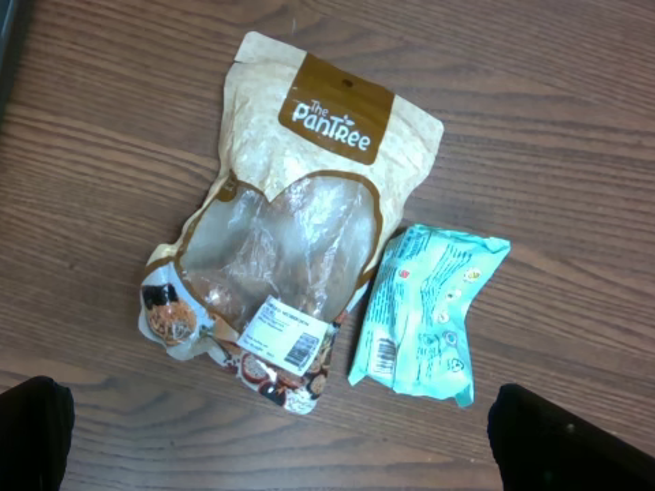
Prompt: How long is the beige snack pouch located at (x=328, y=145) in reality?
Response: 21.1 cm

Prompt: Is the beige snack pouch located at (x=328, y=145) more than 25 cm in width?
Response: no

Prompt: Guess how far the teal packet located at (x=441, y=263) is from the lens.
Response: 28.5 cm

